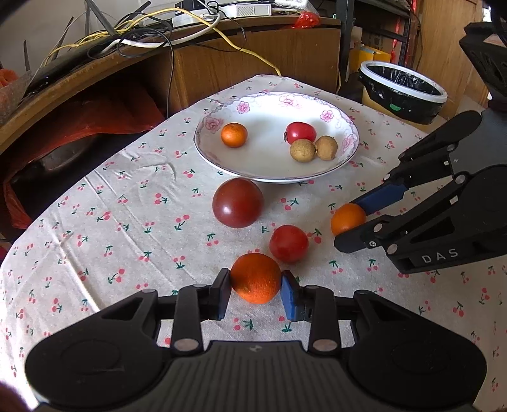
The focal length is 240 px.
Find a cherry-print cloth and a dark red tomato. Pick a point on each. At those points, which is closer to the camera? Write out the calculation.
Cherry-print cloth: at (136, 225), depth ≈ 21.2 cm
Dark red tomato: at (289, 241), depth ≈ 17.1 cm
Comparison: 17.1 < 21.2
Closer to the camera: dark red tomato
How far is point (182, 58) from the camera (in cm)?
29.8
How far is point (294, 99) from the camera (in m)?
0.295
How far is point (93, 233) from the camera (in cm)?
20.4
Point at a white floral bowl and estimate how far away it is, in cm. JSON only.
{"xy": [265, 159], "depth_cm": 25.2}
